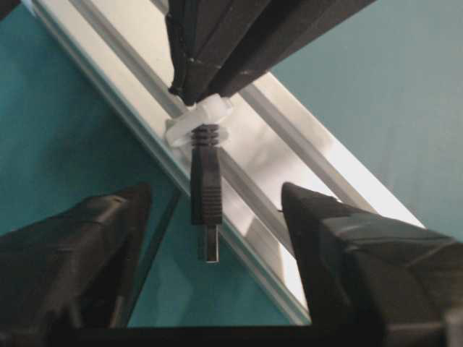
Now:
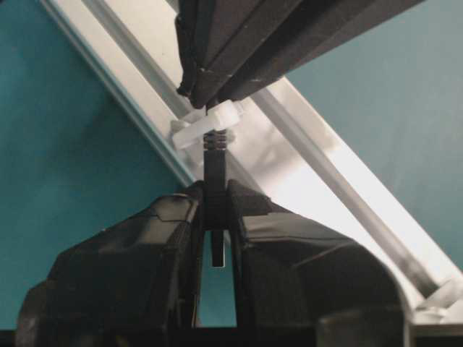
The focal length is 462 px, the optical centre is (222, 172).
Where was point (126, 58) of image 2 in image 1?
[122, 66]
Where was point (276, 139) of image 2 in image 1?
[270, 138]
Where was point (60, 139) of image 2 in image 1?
[59, 148]
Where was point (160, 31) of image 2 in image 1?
[156, 40]
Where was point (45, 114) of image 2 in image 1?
[45, 124]
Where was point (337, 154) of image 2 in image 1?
[331, 151]
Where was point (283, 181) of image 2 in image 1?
[279, 178]
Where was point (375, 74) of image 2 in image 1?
[368, 80]
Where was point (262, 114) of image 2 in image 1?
[256, 115]
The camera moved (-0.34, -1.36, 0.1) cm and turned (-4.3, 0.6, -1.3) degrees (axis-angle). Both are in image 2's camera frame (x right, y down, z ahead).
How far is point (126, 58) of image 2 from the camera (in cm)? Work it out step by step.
Match in image 1: (122, 66)
Lens distortion: small
With the camera's turn undone = (122, 66) rotated by (4.3, -0.6, 1.3) degrees = (118, 26)
Parallax in y = 26 - 58 = -32 px
Pixels from centre = 26 - 172 = -146 px
Depth = (focal length * move down - pixels from centre * move ahead) / parallax = (462 * (-1.36) - (-146) * 0.1) / (-32) = (-628.32 - (-14.6)) / (-32) = -613.72 / (-32) = 19.2 cm
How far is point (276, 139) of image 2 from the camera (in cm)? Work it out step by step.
Match in image 1: (270, 138)
Lens distortion: small
With the camera's turn undone = (270, 138) rotated by (4.3, -0.6, 1.3) degrees = (267, 104)
Parallax in y = 104 - 139 = -35 px
Pixels from centre = 104 - 172 = -68 px
Depth = (focal length * move down - pixels from centre * move ahead) / parallax = (462 * (-1.36) - (-68) * 0.1) / (-35) = (-628.32 - (-6.8)) / (-35) = -621.52 / (-35) = 17.8 cm
